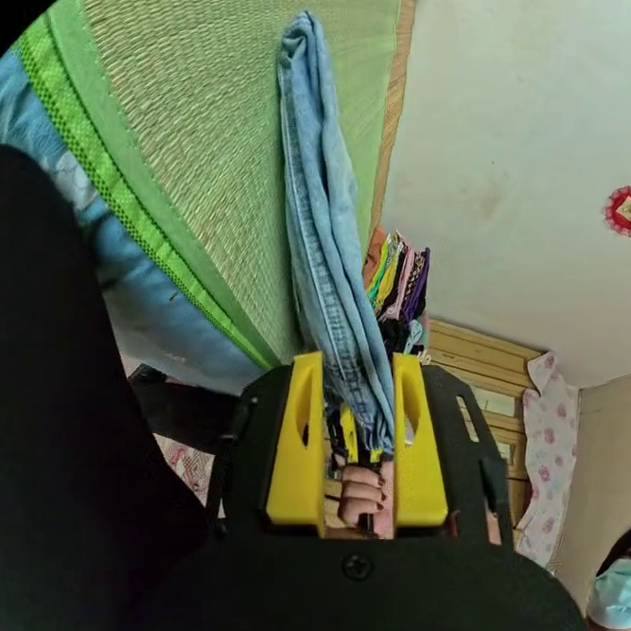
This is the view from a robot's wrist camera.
Input: Depth reading at the spot at column 566, row 521?
A. 0.37 m B. 0.80 m C. 1.74 m D. 0.17 m
Output: C
Input: What's the distance from my viewpoint to the spot at column 482, row 351?
A. 2.93 m B. 5.51 m C. 10.40 m
Output: A
Input: Find the real distance, not the image one, between the spot at column 517, row 306 and the spot at column 482, row 351.
A. 0.79 m B. 1.14 m
Output: A
Input: Compute the depth of the spot at column 517, row 306 in camera coordinates.
A. 1.41 m B. 4.05 m C. 2.39 m D. 6.88 m
Output: C
Input: Which is the more distant of the spot at column 475, row 302 and the spot at column 548, row 286?
A. the spot at column 548, row 286 B. the spot at column 475, row 302
Output: B
Input: Of the spot at column 431, row 166 and the spot at column 446, row 303, which lies nearer to the camera?
A. the spot at column 446, row 303 B. the spot at column 431, row 166
Output: B
Input: Report the point-to-point distance between the spot at column 566, row 521 and the spot at column 446, row 303.
A. 6.14 m B. 10.69 m C. 3.53 m
Output: C
